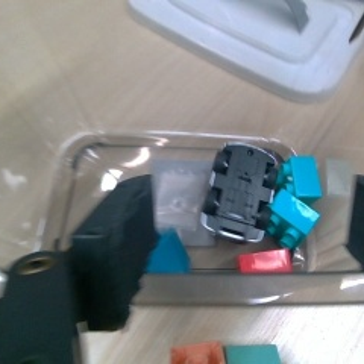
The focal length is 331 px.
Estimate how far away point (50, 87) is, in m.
0.226
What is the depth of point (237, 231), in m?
0.216
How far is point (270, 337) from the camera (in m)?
0.220
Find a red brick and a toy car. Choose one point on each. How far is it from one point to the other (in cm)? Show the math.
Red brick: pixel (266, 263), depth ≈ 20.3 cm
Toy car: pixel (242, 191), depth ≈ 21.5 cm
Offset across the image ≈ 4.6 cm
Depth offset = 21.5 − 20.3 = 1.2 cm
Straight-line distance = √(offset across the image² + depth offset²) = √(4.6² + 1.2²) = 4.8 cm
